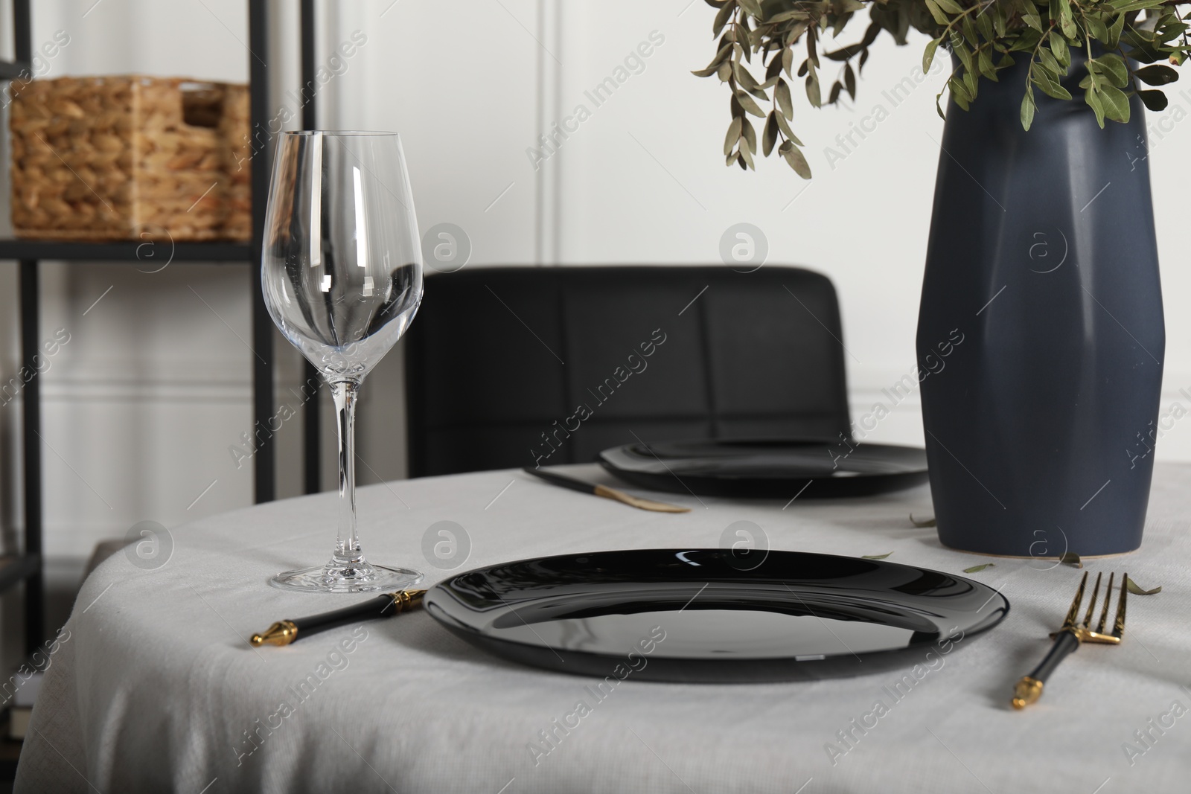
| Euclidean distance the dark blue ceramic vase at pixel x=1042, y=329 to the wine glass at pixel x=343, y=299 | 0.40m |
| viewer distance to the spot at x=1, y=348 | 2.26m |
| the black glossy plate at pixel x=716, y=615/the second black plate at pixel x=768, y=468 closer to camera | the black glossy plate |
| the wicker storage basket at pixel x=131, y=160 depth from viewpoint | 1.86m |
